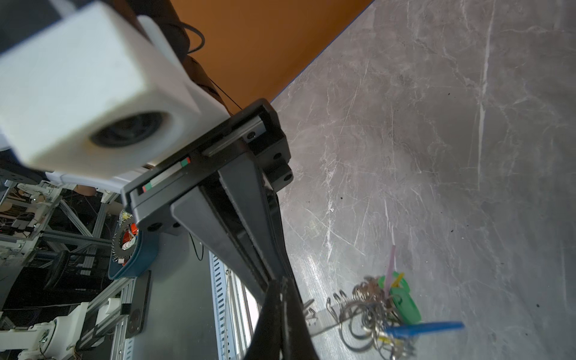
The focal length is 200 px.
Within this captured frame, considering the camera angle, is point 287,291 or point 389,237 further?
point 389,237

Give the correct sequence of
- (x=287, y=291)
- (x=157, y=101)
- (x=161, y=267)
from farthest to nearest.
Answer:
(x=161, y=267) > (x=287, y=291) > (x=157, y=101)

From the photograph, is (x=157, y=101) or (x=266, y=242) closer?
(x=157, y=101)

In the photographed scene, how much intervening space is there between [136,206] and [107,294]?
0.908m

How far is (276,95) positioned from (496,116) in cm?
54.1

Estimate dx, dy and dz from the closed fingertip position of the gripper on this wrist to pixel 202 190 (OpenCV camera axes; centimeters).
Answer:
(-4.0, -4.3, 1.1)

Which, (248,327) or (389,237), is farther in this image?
(248,327)

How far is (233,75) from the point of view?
608 millimetres

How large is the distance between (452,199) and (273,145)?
0.292m

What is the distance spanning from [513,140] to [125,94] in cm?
41.3

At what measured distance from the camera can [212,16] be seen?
19.83 inches

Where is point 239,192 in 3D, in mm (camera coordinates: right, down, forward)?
(-21, 9, 104)

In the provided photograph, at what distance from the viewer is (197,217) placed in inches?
4.05

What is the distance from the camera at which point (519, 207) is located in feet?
0.798

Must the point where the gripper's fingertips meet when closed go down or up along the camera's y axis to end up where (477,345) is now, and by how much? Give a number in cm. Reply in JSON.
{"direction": "down", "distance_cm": 12.5}

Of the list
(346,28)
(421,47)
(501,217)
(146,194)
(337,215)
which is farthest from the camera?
(346,28)

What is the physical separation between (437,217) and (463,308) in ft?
0.336

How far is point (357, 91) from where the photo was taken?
17.85 inches

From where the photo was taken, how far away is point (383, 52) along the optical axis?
457 mm

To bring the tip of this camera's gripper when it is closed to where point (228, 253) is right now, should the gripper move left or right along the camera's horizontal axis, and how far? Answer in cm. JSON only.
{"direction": "left", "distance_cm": 2.5}

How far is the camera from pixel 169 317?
1.705 ft

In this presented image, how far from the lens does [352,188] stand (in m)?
0.373

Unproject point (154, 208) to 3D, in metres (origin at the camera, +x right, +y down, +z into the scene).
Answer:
(-0.066, 0.017, 0.105)

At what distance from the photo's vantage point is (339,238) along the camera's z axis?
350 mm

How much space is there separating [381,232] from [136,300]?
2.372 feet

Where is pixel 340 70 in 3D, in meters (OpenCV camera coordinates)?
(0.150, -0.247, 0.514)

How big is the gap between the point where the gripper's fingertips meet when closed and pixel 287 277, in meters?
0.008
